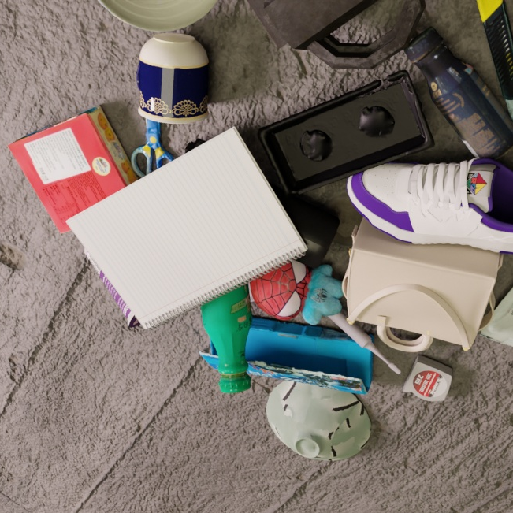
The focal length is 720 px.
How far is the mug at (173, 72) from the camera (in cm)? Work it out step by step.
Edge pixels: (173, 32), (173, 123)
Real size parallel to the image plane ≈ 11.0 cm
Apparent size = 123 - 32 = 91 px
Depth = focal length × real size / apparent size = 720 × 11.0 / 91 = 87.0 cm
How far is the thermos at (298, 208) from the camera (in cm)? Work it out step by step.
Edge pixels: (195, 139), (323, 261)
Real size parallel to the image plane ≈ 22.7 cm
Apparent size = √((323 - 195)² + (261 - 139)²) = 177 px
Depth = focal length × real size / apparent size = 720 × 22.7 / 177 = 92.3 cm
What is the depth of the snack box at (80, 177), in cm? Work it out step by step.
Edge pixels: (17, 140), (68, 231)
Real size parallel to the image plane ≈ 14.5 cm
Apparent size = √((68 - 17)² + (231 - 140)²) = 104 px
Depth = focal length × real size / apparent size = 720 × 14.5 / 104 = 100.4 cm
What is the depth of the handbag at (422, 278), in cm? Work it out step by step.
Edge pixels: (343, 277), (492, 314)
Real size parallel to the image plane ≈ 19.9 cm
Apparent size = √((492 - 343)² + (314 - 277)²) = 154 px
Depth = focal length × real size / apparent size = 720 × 19.9 / 154 = 93.0 cm
